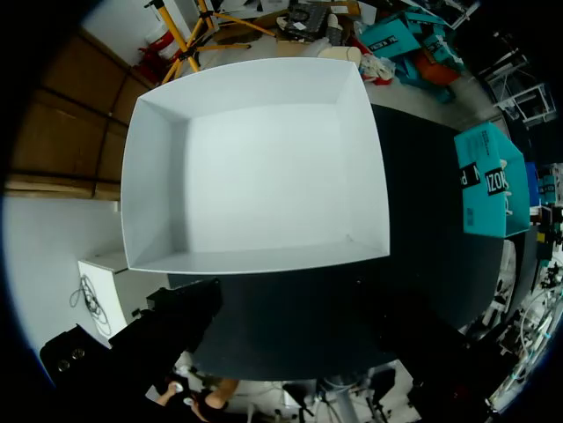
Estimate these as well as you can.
### Okay, pixel x=344, y=279 versus pixel x=143, y=178: which one's closer to the camera?
Pixel x=143, y=178

### How far back from the lens is pixel x=250, y=251?
32.9 cm

### What's the depth to pixel x=266, y=184?
34.1 cm

### Need depth of pixel x=243, y=249 from the camera.
34.3 cm

### distance camera pixel x=231, y=353
34.8 cm

### What distance is pixel x=215, y=149 from the camera at?
33.9 cm

